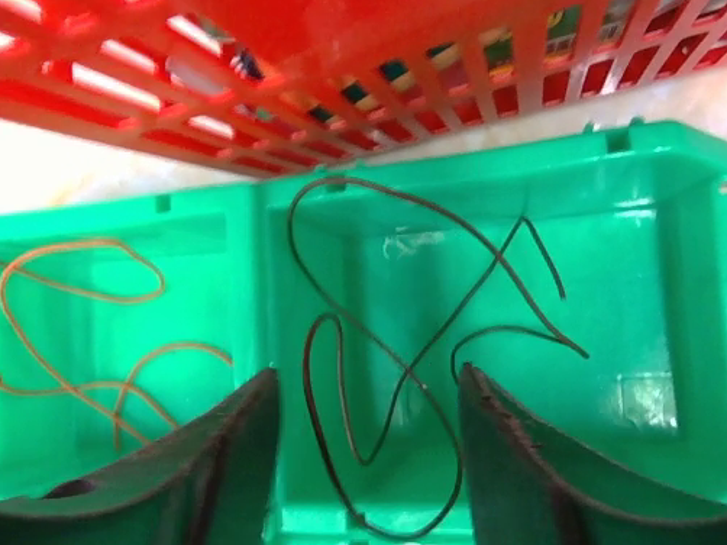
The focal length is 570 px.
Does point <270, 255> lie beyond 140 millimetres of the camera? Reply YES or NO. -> YES.
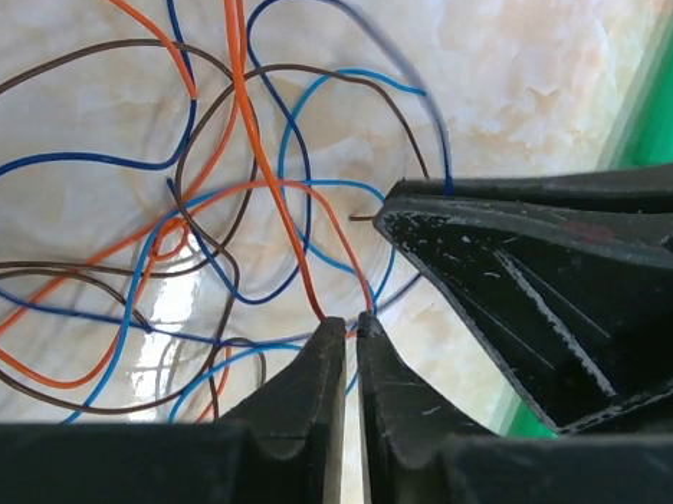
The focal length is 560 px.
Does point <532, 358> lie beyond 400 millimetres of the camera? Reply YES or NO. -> NO.
